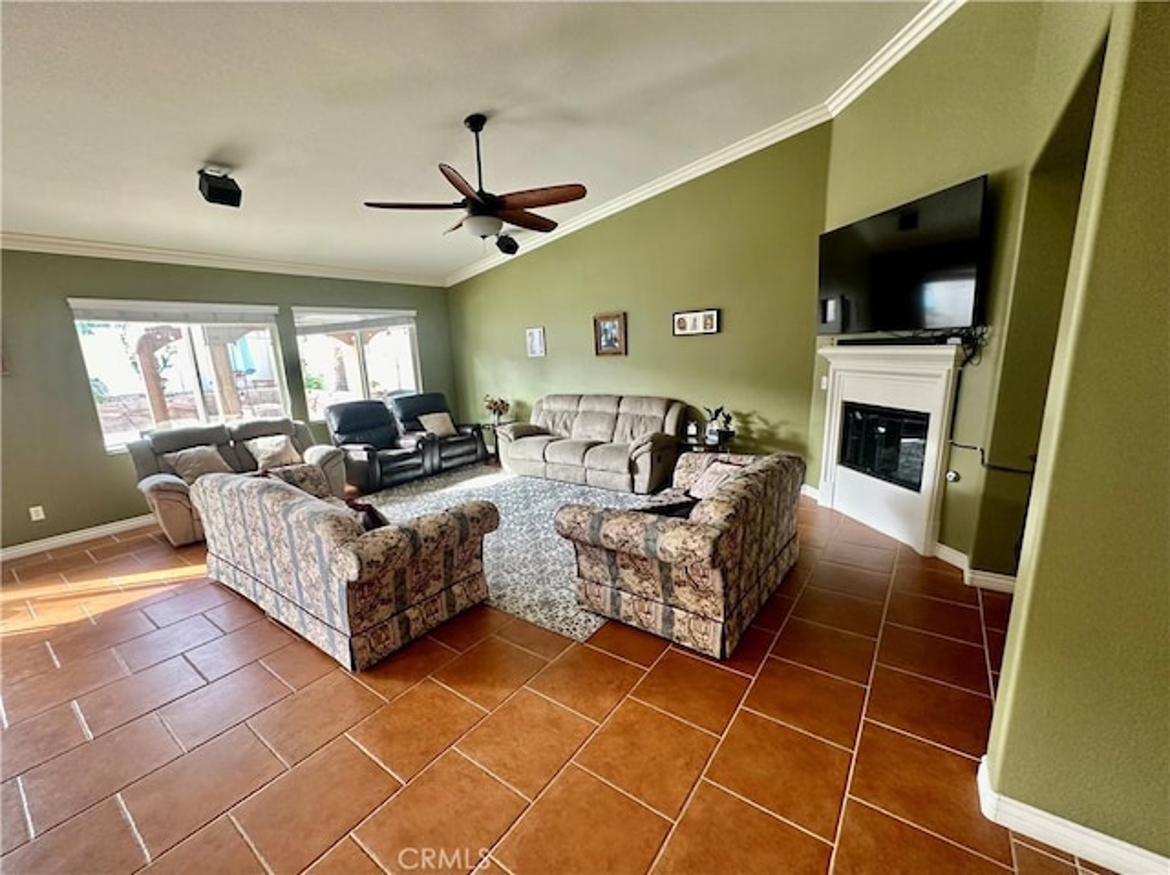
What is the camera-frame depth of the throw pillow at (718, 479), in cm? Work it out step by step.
Opposite edges: (691, 497), (734, 462)
Real size across the line of sight: about 37.1 cm
Size in pixels = sqrt((734 - 691)^2 + (497 - 462)^2) = 55 px
Focal length: about 460 px
Depth = focal length * real size / size in pixels = 460 * 37.1 / 55 = 310.3 cm
